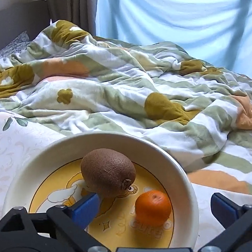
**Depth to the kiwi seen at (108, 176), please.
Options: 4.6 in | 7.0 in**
7.0 in

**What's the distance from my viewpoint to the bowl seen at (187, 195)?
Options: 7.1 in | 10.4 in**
7.1 in

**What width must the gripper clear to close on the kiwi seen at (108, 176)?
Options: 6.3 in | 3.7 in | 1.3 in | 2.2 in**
2.2 in

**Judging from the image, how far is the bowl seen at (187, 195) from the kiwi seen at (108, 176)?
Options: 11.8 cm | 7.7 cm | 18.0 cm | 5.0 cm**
7.7 cm

